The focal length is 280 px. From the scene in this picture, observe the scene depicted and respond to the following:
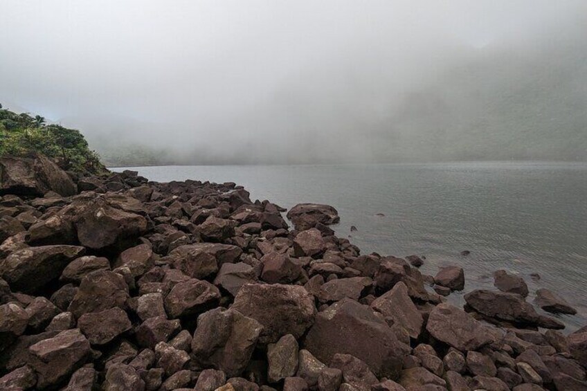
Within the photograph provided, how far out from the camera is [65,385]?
4.91 metres

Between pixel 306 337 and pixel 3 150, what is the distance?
86.3ft

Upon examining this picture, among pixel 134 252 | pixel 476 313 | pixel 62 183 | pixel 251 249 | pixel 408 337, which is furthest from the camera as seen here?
pixel 62 183

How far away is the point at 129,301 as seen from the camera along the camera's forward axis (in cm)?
691

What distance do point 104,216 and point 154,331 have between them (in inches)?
225

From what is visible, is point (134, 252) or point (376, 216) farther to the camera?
point (376, 216)

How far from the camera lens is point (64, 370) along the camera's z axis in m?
4.88

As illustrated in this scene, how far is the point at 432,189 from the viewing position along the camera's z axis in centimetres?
5516

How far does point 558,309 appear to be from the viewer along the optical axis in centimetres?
1224

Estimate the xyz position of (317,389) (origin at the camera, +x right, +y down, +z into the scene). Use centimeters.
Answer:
(44, 362, 522)

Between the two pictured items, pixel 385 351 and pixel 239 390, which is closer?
pixel 239 390

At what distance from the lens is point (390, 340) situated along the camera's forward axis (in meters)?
6.26

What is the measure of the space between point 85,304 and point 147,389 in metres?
2.71

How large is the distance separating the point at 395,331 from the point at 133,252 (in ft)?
28.5

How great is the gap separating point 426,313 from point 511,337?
2849mm

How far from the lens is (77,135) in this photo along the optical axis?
38.4m

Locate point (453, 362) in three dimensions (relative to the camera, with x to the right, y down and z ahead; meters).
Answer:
(4.02, 4.20, 7.07)

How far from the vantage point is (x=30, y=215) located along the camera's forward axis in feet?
35.9

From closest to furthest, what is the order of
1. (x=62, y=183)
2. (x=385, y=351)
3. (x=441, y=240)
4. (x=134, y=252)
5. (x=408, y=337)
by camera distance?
1. (x=385, y=351)
2. (x=408, y=337)
3. (x=134, y=252)
4. (x=62, y=183)
5. (x=441, y=240)

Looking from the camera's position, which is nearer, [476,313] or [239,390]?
[239,390]

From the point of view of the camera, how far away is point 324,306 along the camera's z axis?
9.19m

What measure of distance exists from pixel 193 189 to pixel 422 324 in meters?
39.2

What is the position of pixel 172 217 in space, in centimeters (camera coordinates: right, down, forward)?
(-741, 135, 1712)
